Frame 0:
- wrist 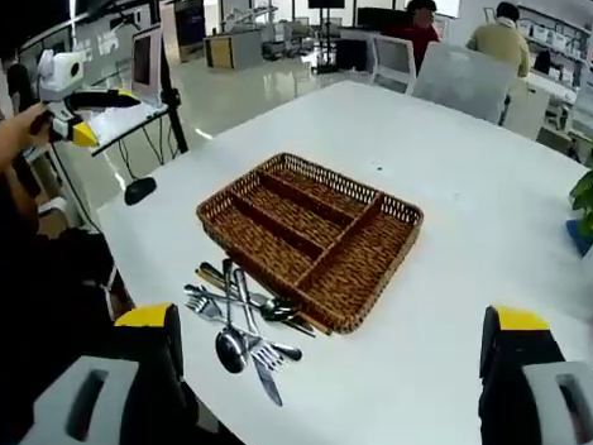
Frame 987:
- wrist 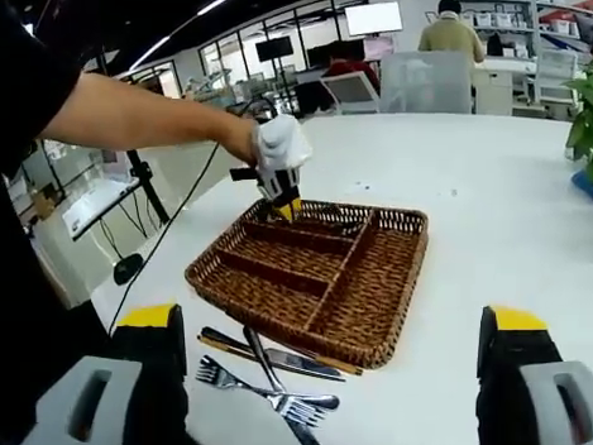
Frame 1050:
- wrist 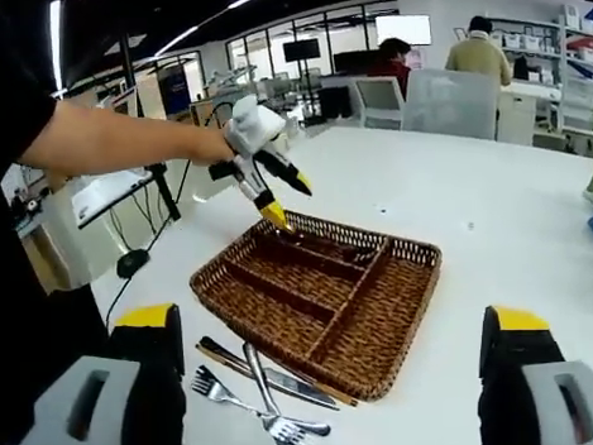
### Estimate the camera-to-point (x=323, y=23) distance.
4.96m.

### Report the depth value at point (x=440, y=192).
0.59m.

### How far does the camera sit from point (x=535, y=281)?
0.30m.

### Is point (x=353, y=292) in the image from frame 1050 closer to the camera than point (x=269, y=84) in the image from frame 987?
Yep.

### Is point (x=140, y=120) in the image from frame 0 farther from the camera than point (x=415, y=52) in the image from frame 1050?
Nope.

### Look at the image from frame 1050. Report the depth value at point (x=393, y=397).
0.26m.

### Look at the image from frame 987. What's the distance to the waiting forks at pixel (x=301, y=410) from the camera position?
0.26m.

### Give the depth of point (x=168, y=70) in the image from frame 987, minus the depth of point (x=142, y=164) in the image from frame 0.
3.20m.

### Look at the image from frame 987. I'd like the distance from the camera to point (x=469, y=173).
0.52m.

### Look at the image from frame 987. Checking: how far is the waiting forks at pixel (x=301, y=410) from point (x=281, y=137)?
0.34m.

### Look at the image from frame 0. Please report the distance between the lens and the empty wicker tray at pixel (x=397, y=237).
0.46m.

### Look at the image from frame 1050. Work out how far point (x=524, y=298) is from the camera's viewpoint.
0.29m.

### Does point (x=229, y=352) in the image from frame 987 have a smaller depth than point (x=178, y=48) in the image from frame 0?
Yep.

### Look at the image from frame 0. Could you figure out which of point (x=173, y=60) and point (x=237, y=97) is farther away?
Point (x=173, y=60).

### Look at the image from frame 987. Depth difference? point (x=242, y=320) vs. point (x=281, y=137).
0.06m.

